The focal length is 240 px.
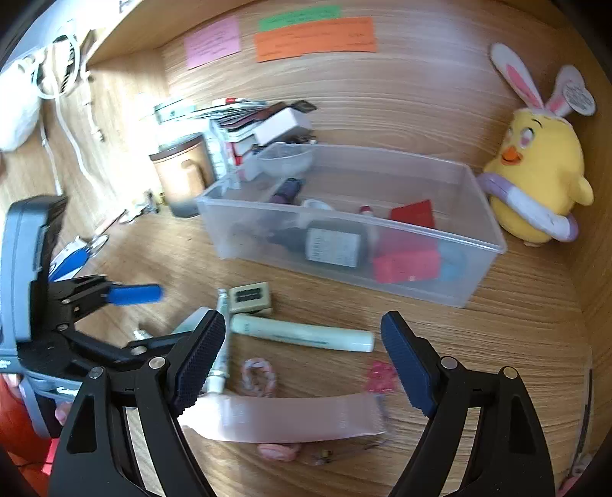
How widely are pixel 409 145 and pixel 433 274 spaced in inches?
10.39

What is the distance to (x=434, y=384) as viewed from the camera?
0.198ft

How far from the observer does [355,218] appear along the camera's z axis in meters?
0.154

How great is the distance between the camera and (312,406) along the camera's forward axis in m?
0.120

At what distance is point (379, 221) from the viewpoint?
148 mm

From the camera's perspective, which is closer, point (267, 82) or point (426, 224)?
point (426, 224)

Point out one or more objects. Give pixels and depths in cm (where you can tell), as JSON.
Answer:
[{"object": "brown mug", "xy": [183, 174], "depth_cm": 28.0}, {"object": "clear plastic bin", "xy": [477, 244]}, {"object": "yellow chick plush", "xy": [536, 183]}, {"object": "pink hair tie", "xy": [258, 376]}, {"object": "pink tube", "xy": [290, 418], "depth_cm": 11.3}, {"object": "mahjong tile", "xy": [249, 296], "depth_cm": 18.9}]

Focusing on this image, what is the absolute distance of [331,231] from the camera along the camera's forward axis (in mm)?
170

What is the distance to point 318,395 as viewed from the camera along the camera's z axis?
0.137 metres

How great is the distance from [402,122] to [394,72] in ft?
0.274

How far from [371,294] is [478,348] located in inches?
4.20

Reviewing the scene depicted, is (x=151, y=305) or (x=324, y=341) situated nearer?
(x=324, y=341)

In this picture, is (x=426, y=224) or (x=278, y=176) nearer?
(x=426, y=224)

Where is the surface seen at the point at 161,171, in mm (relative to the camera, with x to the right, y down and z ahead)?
(-195, -114, 273)

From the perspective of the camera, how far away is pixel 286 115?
0.309 meters

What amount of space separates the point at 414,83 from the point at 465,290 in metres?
0.303

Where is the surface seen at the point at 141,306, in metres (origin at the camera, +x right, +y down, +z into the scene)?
(-0.175, 0.057, 0.210)

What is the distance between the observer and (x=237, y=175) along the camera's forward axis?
0.797 ft
